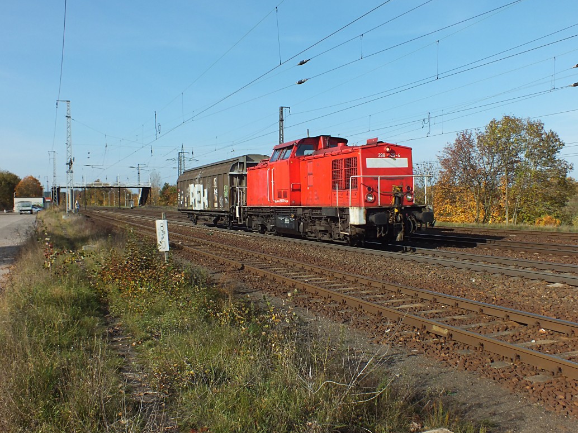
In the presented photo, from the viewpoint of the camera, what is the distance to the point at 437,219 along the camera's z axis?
3553cm

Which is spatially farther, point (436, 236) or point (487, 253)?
point (436, 236)

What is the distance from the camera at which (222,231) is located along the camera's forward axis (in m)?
23.5

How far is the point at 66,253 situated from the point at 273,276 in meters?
6.51

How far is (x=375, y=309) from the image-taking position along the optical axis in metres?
7.25

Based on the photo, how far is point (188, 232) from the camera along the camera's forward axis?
928 inches

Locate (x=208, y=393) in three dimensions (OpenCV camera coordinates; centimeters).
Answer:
(-69, 151, 381)

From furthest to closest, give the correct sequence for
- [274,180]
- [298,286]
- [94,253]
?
[274,180] → [94,253] → [298,286]

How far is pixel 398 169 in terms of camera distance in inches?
570

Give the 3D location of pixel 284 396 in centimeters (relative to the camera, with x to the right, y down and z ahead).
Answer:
(-4, 147, 361)

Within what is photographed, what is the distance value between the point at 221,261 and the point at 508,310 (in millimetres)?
8602

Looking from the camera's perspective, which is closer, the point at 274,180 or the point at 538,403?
the point at 538,403

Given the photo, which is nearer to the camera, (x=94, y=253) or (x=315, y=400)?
(x=315, y=400)

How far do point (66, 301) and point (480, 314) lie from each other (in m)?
6.64

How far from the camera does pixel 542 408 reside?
4.02 metres

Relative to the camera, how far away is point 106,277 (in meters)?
9.30

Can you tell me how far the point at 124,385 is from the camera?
4.31 metres

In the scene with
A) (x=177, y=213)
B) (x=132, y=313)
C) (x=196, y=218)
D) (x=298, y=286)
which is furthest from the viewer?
(x=177, y=213)

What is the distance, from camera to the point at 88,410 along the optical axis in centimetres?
350

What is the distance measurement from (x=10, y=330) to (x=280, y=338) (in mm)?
3131

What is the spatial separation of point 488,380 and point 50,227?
27.6m

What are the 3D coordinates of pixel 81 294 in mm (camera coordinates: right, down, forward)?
(-3709, 1392, 8027)

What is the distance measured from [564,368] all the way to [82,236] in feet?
68.2
